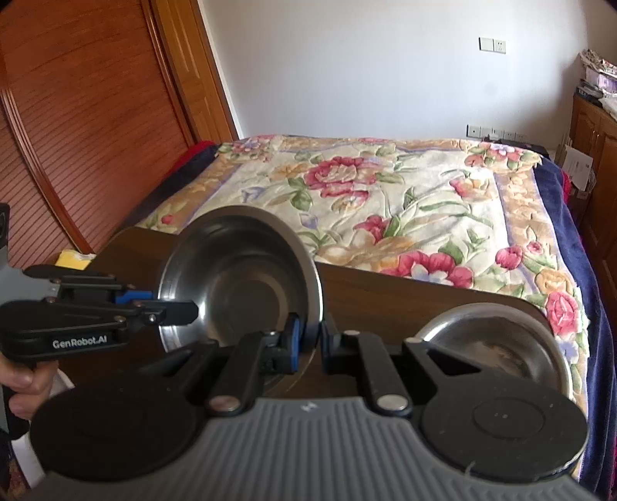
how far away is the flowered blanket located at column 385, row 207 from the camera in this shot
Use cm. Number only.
79.5
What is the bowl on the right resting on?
A dark brown table
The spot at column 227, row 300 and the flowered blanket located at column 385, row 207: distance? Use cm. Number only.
69.4
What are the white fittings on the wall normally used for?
They are normally used for plugging in or switching electrical devices.
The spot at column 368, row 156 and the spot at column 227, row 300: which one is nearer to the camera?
spot at column 227, row 300
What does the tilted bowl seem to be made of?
It seems to be made of shiny metal, such as stainless steel.
